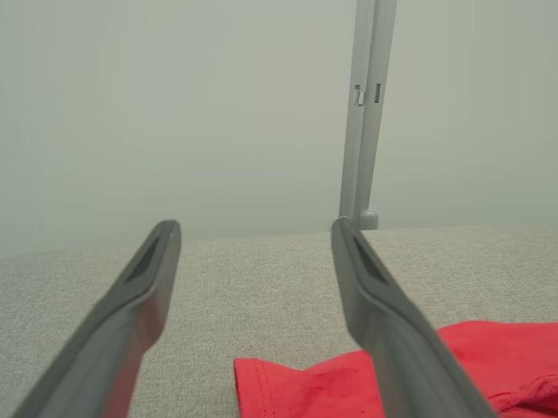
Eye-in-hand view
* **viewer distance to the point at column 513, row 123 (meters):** 0.771
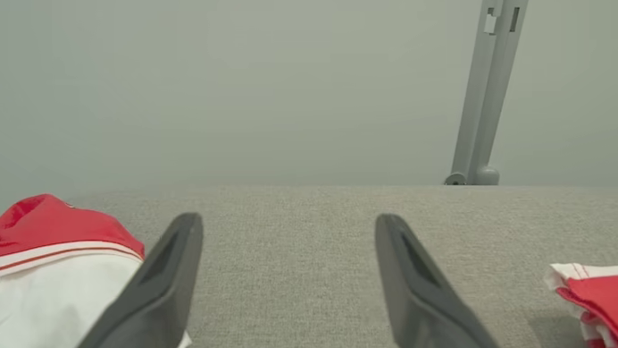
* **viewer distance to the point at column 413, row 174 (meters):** 0.761
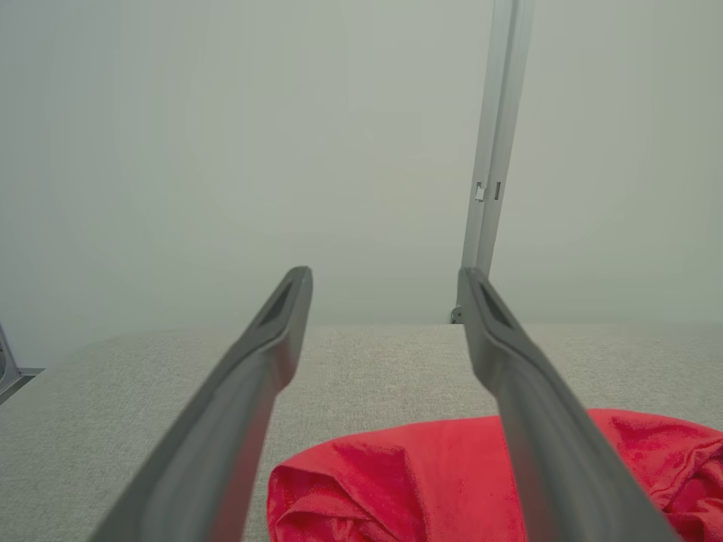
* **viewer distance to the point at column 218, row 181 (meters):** 0.656
